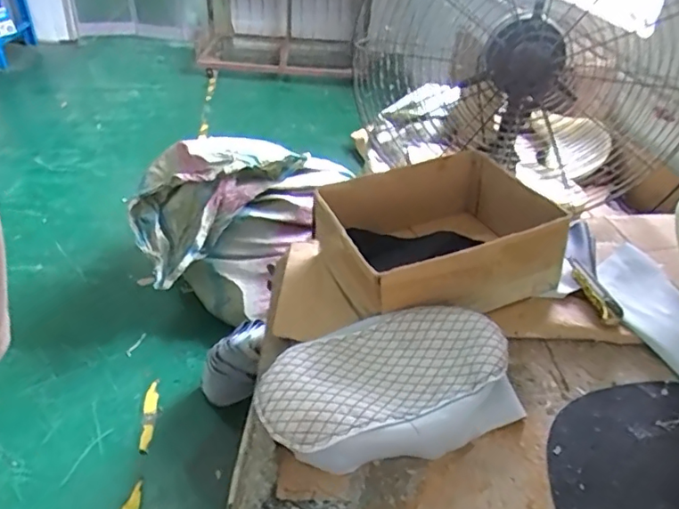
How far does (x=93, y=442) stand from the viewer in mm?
1533

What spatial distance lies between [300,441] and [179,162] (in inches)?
52.65

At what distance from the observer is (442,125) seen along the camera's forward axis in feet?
7.698

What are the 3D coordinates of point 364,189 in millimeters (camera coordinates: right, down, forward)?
(46, -122, 1046)

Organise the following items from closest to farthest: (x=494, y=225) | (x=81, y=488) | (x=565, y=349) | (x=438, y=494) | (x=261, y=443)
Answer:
(x=438, y=494) < (x=261, y=443) < (x=565, y=349) < (x=494, y=225) < (x=81, y=488)

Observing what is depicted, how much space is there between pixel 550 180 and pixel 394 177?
2.220 ft

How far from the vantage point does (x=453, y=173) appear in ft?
3.445

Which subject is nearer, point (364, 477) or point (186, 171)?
point (364, 477)

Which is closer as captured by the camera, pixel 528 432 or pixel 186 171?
pixel 528 432

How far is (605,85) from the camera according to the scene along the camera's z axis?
112.9cm

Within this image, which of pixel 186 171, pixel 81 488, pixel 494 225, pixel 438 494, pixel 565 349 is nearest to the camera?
pixel 438 494

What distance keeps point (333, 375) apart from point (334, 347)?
0.155 feet

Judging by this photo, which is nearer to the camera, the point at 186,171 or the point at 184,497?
the point at 184,497

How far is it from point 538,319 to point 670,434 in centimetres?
22.2

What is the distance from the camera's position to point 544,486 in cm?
64.3

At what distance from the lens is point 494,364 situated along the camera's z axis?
0.690 meters

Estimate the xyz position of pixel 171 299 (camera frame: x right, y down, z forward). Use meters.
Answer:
(-0.622, 0.167, 2.056)

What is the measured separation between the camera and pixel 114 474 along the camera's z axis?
4.773ft

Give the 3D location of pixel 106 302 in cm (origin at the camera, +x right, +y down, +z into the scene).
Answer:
(-84.1, 17.2, 200.5)

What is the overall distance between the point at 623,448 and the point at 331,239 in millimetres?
496

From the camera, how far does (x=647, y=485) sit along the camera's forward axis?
0.642 metres

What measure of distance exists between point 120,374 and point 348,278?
1191mm

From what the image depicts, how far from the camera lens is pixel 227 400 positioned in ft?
5.275
